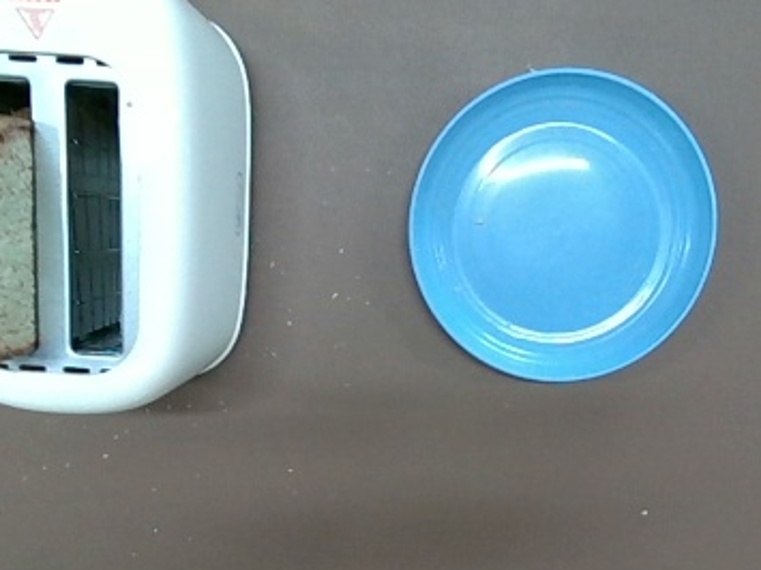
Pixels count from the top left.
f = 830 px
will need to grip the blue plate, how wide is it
Close to 196 millimeters.
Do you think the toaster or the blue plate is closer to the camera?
The toaster, by the look of it.
